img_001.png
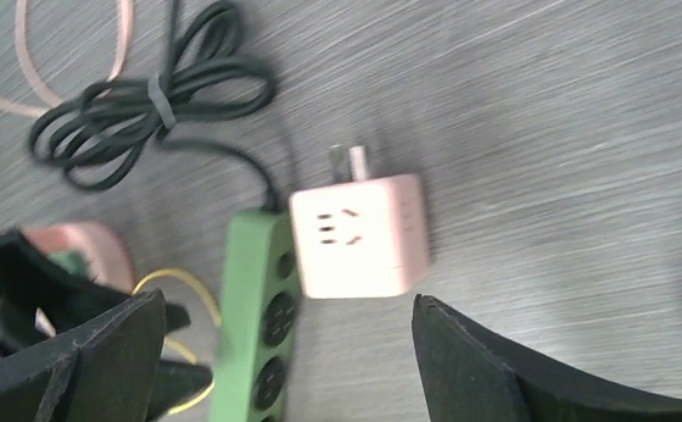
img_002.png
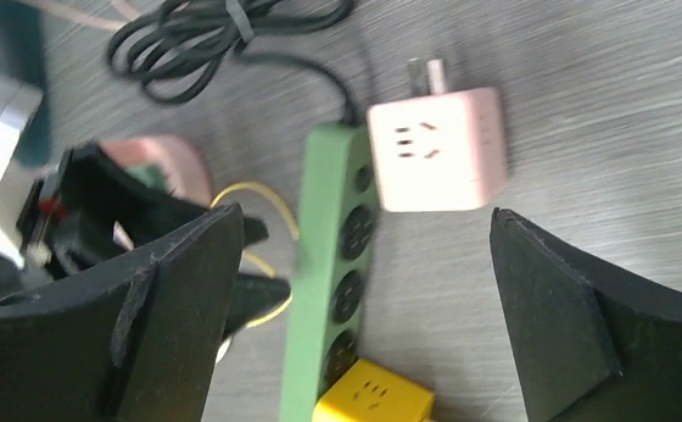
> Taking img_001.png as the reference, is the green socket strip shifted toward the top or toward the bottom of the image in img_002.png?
toward the top
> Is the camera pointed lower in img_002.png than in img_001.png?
yes
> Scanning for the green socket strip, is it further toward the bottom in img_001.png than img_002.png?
yes
